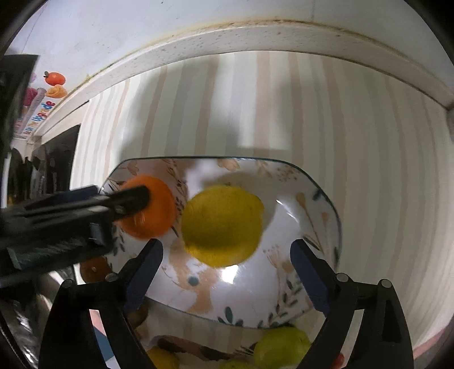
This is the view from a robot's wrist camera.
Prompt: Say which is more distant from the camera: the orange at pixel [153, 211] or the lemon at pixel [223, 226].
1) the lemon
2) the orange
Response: 2

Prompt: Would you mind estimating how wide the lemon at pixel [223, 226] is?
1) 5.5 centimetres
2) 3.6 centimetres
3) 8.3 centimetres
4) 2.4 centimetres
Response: 1

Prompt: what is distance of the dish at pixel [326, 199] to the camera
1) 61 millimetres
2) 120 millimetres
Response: 2

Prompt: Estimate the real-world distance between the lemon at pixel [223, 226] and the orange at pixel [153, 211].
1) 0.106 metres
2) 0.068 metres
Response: 2

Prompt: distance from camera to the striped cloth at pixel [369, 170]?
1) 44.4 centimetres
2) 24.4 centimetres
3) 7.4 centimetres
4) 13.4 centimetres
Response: 4

